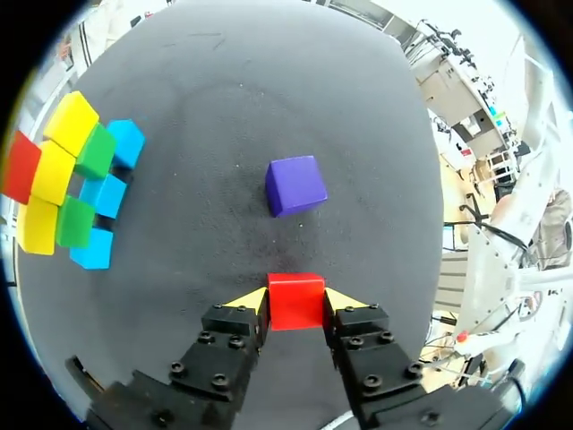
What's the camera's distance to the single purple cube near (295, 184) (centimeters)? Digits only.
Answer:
11.1
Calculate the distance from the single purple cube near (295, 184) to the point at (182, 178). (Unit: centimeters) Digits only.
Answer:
8.7
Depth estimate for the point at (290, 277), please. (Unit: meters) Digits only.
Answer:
0.114
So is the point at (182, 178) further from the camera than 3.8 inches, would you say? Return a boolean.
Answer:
true
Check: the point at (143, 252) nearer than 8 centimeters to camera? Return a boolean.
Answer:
false
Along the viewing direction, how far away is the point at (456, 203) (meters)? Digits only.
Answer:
1.383
